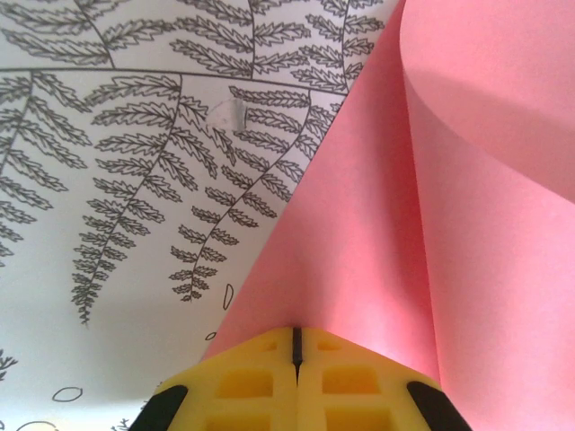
camera to the spot at pixel [293, 32] distance pls
(A) 1.8 cm
(B) 0.9 cm
(C) 6.7 cm
(D) 3.4 cm
=> C
From where this photo was taken, how far away is the spot at pixel [437, 237]?
(A) 15.1 cm
(B) 7.1 cm
=> B
If you measured straight from the spot at pixel [225, 176] to the spot at pixel [287, 375] with a ruler, what would you get?
(A) 4.2 cm
(B) 6.9 cm
=> A
